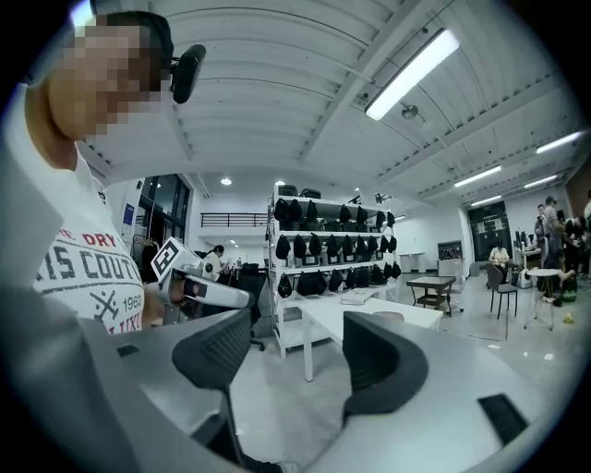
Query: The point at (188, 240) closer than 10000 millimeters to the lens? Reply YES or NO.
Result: YES
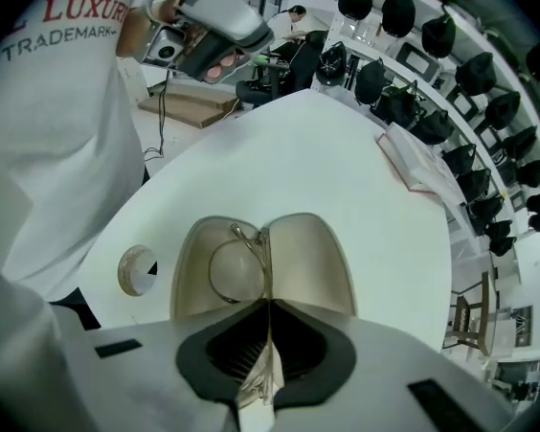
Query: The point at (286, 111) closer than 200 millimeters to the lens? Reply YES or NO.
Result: NO
